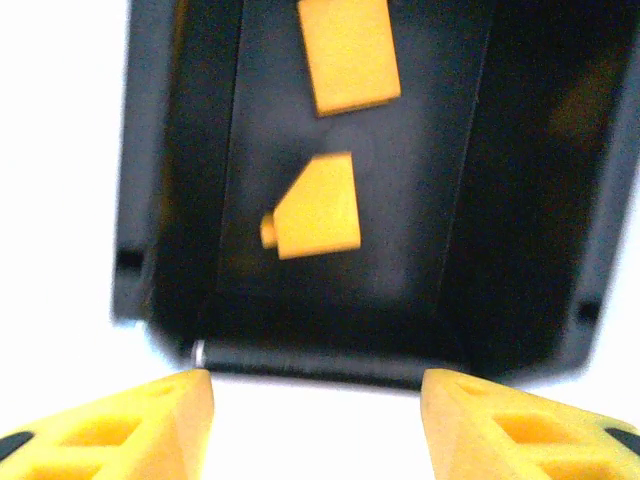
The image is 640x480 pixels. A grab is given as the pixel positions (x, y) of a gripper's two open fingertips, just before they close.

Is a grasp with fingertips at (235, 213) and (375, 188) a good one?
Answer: No

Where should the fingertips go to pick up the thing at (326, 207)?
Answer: [[331, 118], [341, 272]]

